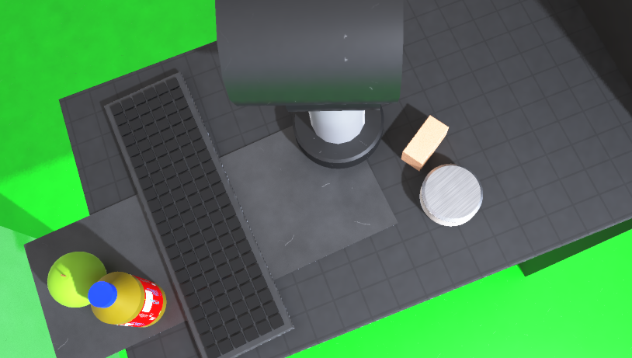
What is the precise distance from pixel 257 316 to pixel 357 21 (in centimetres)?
54.5

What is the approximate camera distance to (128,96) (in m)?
0.909

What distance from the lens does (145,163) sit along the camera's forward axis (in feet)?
2.872

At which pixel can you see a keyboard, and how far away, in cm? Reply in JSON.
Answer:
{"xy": [197, 221], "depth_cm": 84.4}

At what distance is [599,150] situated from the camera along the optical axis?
0.846 meters

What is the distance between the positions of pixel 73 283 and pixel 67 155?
1.228m

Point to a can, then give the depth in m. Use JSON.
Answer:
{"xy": [451, 194], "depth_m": 0.807}

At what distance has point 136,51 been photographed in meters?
1.974

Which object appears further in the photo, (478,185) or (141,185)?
(141,185)

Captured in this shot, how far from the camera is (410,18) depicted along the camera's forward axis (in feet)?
3.049

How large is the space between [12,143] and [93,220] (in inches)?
49.12

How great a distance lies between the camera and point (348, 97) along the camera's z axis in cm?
37.6

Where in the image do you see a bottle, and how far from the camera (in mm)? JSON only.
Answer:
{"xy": [126, 300], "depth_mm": 713}

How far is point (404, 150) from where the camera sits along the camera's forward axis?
2.721 ft

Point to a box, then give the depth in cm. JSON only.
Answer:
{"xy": [425, 143], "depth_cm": 83.0}

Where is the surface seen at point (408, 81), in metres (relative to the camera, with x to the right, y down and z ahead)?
(0.143, -0.152, 0.898)

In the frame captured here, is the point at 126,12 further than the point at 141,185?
Yes

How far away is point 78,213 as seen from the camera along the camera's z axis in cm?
182.4

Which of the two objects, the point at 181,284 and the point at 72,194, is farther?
the point at 72,194

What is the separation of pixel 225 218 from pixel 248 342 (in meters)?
0.177

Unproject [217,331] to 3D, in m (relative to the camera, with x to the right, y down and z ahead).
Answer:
(-0.135, 0.208, 0.794)
